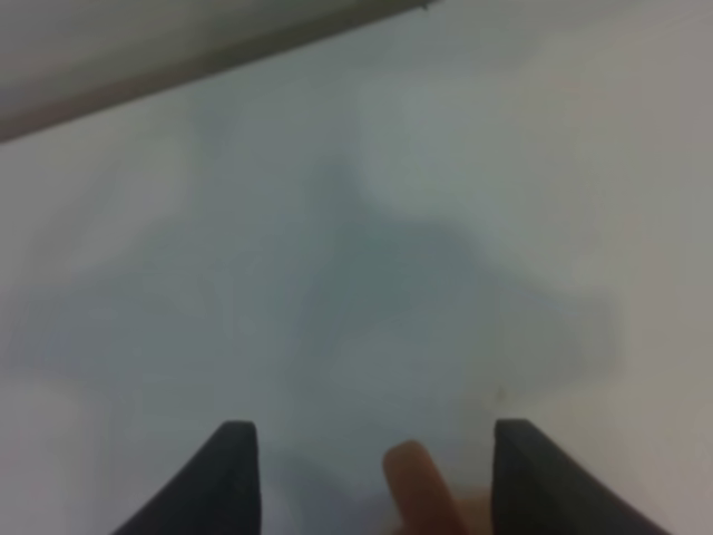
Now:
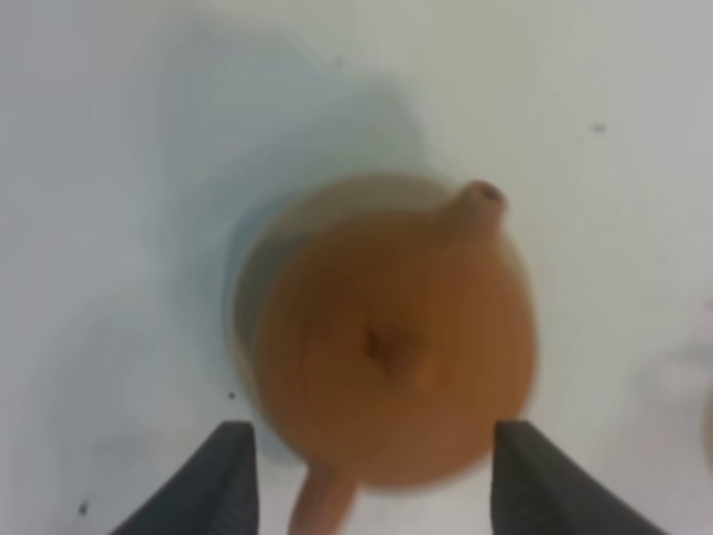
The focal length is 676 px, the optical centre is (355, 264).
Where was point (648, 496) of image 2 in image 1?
out of view
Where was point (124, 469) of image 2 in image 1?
out of view
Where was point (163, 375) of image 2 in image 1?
out of view
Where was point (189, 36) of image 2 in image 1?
[329, 326]
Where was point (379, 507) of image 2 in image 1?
out of view
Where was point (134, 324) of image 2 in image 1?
out of view
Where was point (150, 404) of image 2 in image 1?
out of view
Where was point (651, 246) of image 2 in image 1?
out of view
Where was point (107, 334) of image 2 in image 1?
out of view
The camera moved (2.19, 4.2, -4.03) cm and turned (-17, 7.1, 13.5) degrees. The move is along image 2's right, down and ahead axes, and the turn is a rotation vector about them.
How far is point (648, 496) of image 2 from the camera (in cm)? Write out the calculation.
Match in image 1: out of view, so can't triangulate
Depth by eye ≈ 26.1 cm
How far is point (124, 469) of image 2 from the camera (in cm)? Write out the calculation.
Match in image 1: out of view, so can't triangulate
Depth by eye ≈ 25.1 cm
